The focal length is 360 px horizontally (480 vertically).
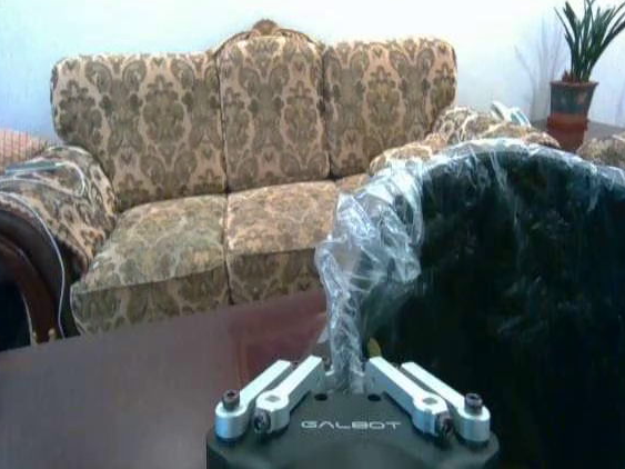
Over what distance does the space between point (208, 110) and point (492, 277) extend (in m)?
1.760

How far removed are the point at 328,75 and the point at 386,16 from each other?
590 mm

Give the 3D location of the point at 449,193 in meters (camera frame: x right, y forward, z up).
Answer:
(0.096, 0.252, 0.022)

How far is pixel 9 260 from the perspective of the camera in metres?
1.214

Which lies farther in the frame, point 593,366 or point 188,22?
point 188,22

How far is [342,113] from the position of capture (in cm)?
194.7

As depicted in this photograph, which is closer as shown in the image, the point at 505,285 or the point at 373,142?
the point at 505,285

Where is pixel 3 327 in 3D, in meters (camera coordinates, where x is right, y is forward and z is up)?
(-1.112, 1.319, -0.251)

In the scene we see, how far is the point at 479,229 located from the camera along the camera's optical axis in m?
0.260

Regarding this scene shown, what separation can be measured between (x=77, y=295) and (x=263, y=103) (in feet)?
3.482

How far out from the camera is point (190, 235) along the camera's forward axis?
1.468 m

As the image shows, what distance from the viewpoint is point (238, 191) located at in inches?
73.93

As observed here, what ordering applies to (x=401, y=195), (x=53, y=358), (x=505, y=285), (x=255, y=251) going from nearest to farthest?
(x=401, y=195) → (x=505, y=285) → (x=53, y=358) → (x=255, y=251)

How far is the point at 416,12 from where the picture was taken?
223.3 centimetres

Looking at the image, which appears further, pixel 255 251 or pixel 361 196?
pixel 255 251

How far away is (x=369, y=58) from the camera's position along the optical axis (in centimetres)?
193.6

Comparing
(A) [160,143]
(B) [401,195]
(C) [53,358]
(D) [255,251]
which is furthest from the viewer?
(A) [160,143]

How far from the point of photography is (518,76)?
2508 mm

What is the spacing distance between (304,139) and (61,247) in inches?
45.00

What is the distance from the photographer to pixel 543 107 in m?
2.619

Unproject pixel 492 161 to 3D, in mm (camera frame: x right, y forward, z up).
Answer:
(128, 252, 39)

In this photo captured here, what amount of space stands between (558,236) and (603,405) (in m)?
0.091

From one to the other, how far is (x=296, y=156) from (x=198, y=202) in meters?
0.540
